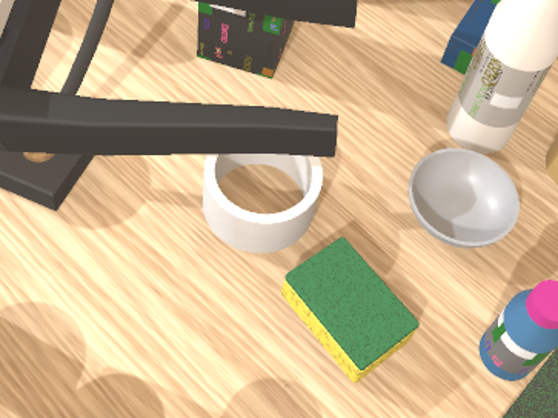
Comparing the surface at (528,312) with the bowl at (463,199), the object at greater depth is the bowl at (463,199).
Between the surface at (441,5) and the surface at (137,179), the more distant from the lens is the surface at (441,5).
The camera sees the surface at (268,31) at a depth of 27.4 inches.
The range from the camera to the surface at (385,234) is 26.7 inches.
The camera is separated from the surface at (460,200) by 27.5 inches.
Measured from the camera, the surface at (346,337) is 23.4 inches away.
